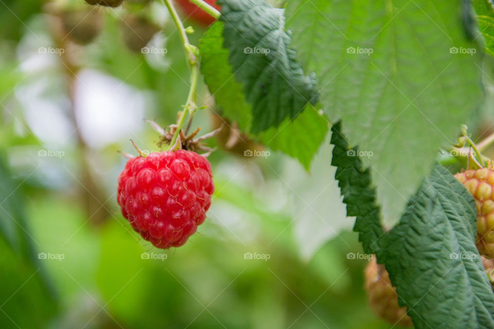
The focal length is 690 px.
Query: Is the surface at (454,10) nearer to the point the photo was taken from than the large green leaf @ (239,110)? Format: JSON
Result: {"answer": true}
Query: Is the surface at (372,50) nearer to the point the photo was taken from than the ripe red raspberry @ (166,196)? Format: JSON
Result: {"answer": true}
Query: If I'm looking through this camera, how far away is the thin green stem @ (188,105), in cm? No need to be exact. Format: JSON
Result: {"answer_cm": 14}
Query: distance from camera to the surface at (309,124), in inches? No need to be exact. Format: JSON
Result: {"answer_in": 6}
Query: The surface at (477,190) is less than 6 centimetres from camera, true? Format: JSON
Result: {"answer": false}
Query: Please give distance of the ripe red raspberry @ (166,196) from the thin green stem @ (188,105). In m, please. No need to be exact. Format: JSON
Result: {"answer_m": 0.02}
